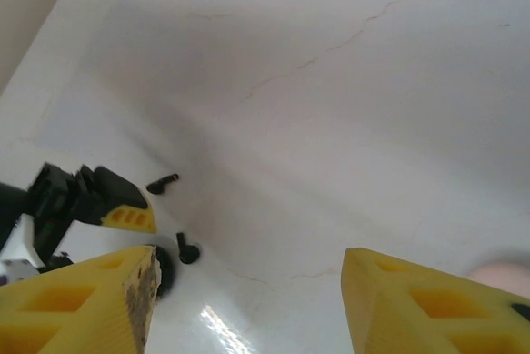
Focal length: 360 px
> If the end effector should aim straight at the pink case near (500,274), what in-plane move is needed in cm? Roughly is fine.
13 cm right, 8 cm down
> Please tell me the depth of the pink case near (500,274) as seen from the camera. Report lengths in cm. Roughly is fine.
approximately 18 cm
